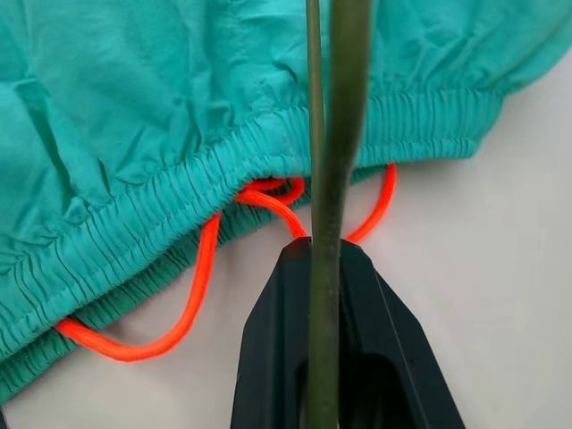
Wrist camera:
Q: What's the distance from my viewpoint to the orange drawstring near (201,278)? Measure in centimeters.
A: 9.6
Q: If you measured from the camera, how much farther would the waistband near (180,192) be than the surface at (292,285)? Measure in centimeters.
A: 2.1
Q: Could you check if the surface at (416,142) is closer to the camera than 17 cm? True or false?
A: true
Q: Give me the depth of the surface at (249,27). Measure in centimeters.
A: 9.3
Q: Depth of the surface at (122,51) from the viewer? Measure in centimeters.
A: 8.8
